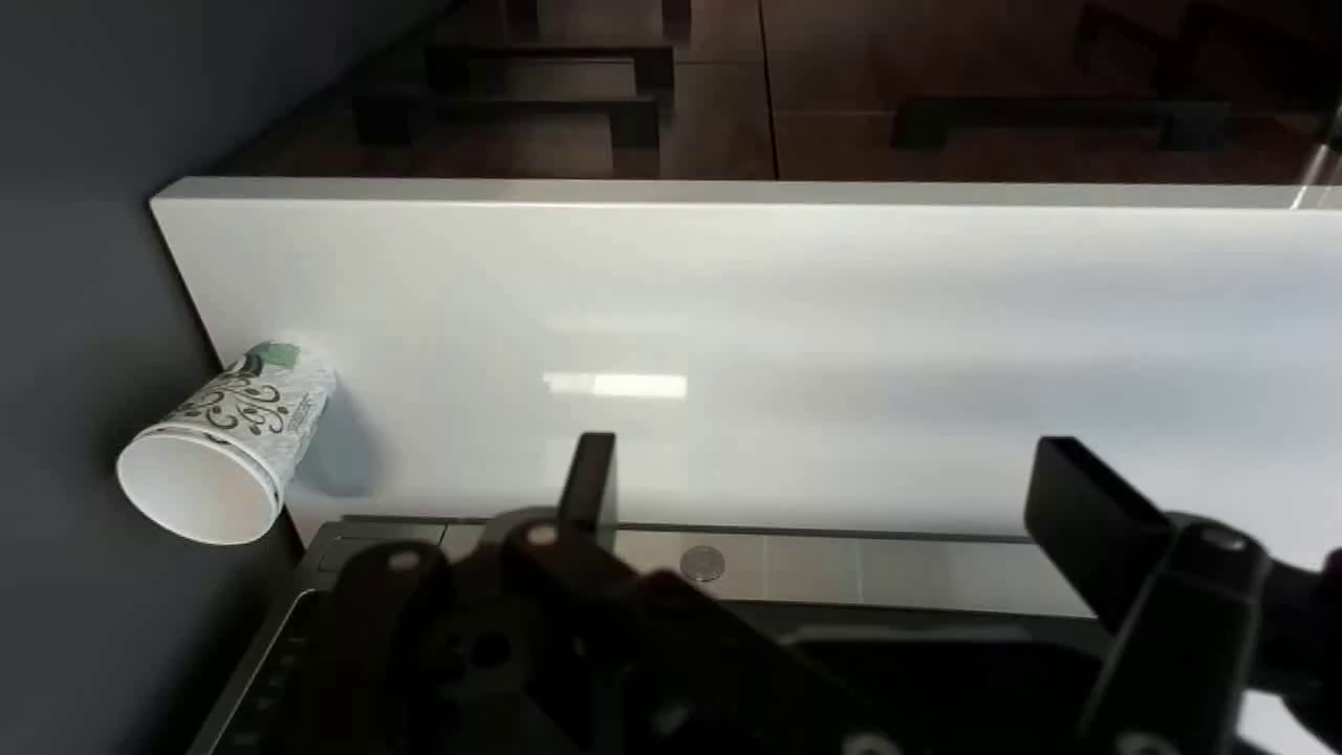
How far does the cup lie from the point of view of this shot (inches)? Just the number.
17.5

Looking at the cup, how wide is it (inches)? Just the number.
3.4

